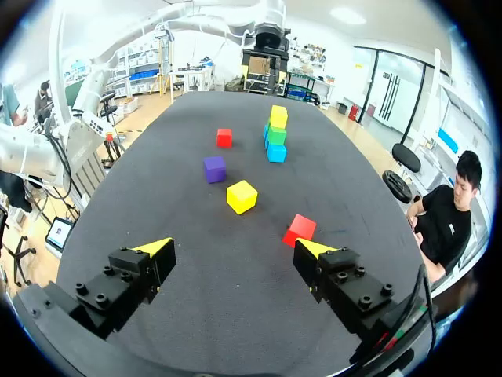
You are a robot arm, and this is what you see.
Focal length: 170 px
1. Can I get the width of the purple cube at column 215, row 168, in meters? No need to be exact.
About 0.03 meters, judging by the image.
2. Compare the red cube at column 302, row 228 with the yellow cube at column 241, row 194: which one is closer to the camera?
The red cube, by the look of it.
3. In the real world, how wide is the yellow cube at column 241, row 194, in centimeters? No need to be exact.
Something like 4 centimeters.
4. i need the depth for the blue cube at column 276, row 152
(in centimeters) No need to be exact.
It's 32 centimeters away.
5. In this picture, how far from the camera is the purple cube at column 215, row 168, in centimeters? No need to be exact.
Maybe 25 centimeters.
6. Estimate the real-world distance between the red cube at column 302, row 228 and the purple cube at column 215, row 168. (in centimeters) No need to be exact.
Roughly 15 centimeters in a straight line.
